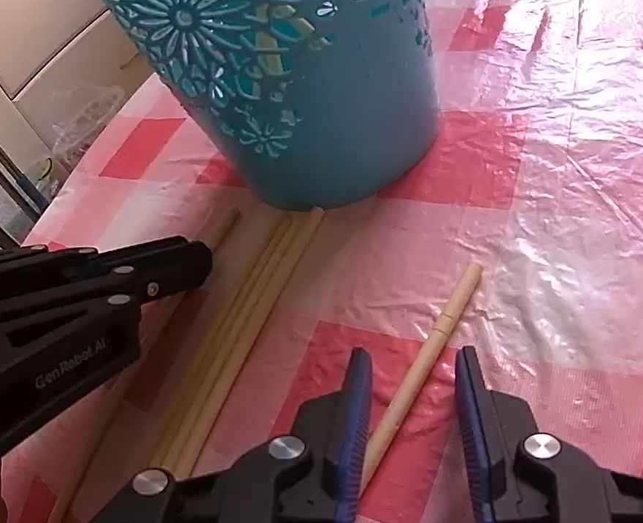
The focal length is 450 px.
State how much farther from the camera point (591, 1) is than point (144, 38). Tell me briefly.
The camera's distance to point (591, 1) is greater than its distance to point (144, 38) by 83 millimetres.
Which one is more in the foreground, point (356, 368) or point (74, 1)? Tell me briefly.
Between point (74, 1) and point (356, 368), the nearer to the camera turns out to be point (356, 368).
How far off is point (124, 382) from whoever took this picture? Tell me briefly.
Looking through the camera, point (124, 382) is about 177 millimetres away.
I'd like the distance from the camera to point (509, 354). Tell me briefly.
The depth of point (509, 354) is 123 millimetres.
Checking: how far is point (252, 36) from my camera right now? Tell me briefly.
The distance between the lens and point (252, 36) is 121 millimetres.
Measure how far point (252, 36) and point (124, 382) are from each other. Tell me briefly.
The vector from point (252, 36) to point (124, 382) has a length of 145 millimetres.
